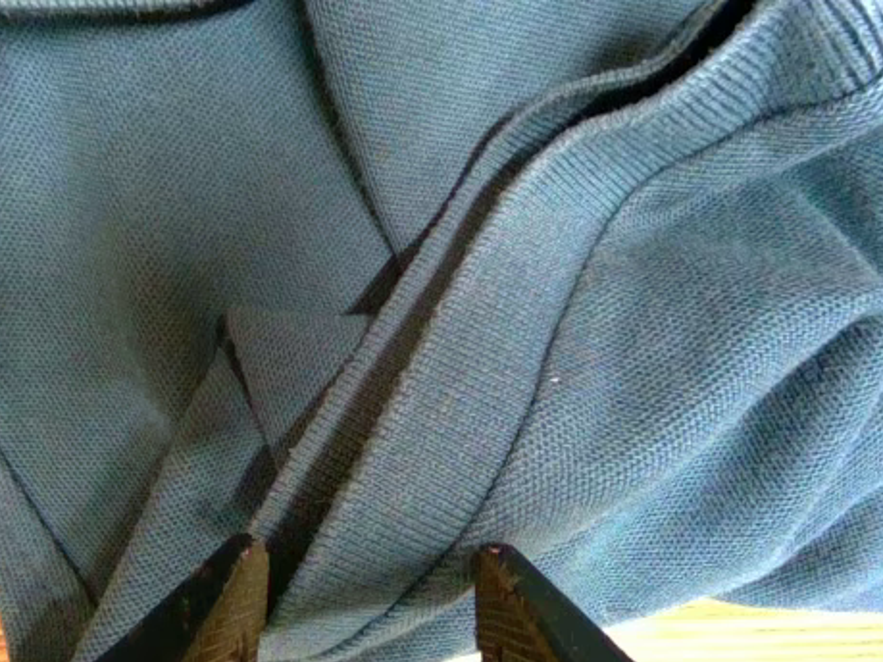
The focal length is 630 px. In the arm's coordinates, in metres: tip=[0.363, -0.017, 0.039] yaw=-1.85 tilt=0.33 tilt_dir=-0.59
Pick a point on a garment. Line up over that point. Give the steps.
Garment: pixel (399, 280)
Where the gripper would land: (368, 556)
Error right in the picture: about 0.008 m
Error up in the picture: about 0.043 m
Picture right, in the arm's axes = (cos(yaw), sin(yaw)) = (cos(-1.85), sin(-1.85)) = (-0.276, -0.961)
Picture up, in the arm's axes = (-sin(yaw), cos(yaw)) = (0.961, -0.276)
Move = error right * picture right + error up * picture up = 0.008 * (-0.276, -0.961) + 0.043 * (0.961, -0.276) = (0.039, -0.020) m
Target = tip + move = (0.363, -0.017) + (0.039, -0.020) = (0.402, -0.037) m
Length of the move = sqrt(0.039^2 + (-0.020)^2) = 0.044 m
Already lined up (within 0.02 m)? 0.044 >= 0.02, so no
